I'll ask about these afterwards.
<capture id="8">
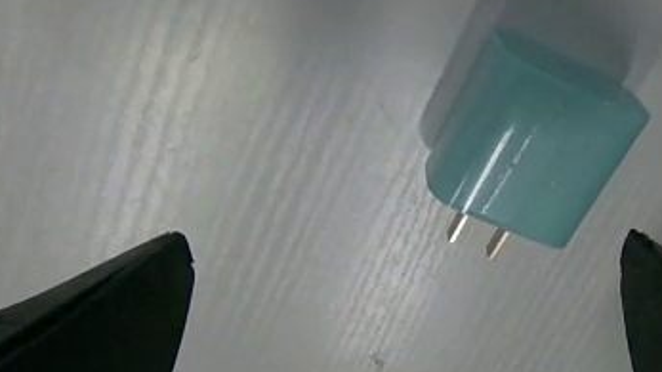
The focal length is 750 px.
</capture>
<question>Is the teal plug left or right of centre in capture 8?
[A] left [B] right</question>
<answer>[B] right</answer>
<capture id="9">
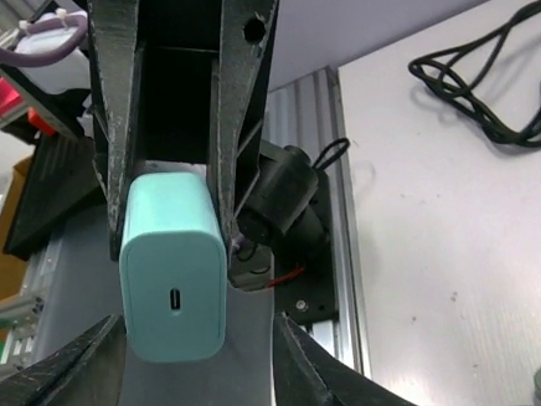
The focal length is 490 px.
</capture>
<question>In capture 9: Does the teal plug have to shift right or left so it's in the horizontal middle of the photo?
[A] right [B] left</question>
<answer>[A] right</answer>
